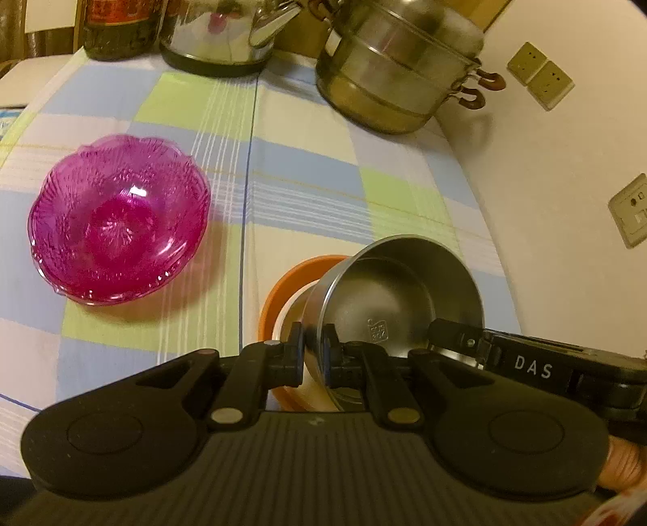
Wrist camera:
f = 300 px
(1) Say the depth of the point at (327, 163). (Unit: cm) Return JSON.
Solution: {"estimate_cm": 43.1}
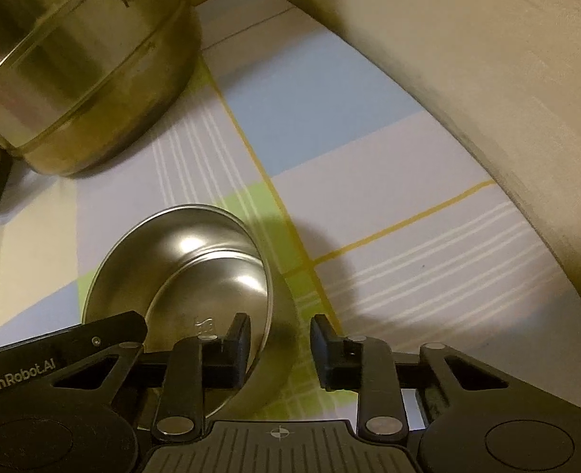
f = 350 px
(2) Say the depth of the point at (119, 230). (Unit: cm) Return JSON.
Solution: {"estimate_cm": 26.1}
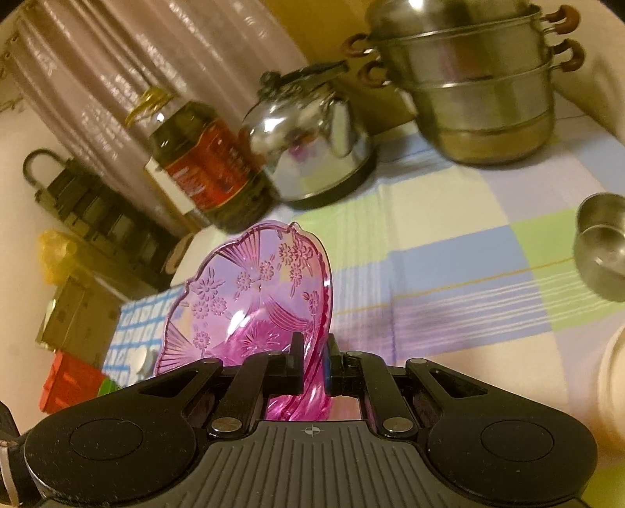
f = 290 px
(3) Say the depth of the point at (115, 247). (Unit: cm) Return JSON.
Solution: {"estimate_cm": 179.3}
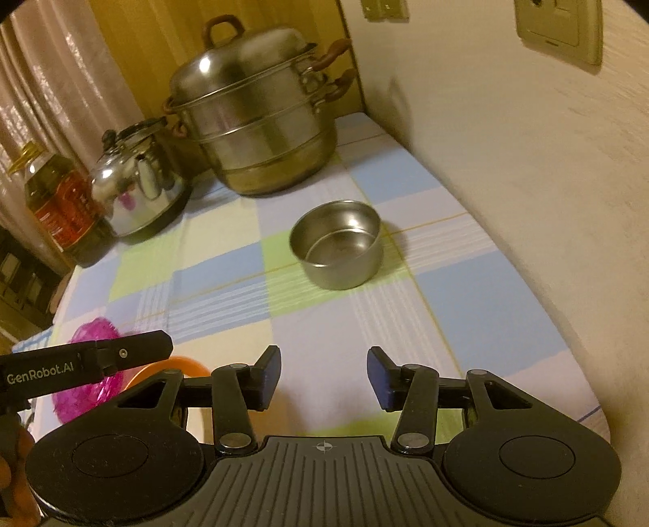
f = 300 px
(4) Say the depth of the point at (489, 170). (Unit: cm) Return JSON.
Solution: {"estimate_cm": 30.6}
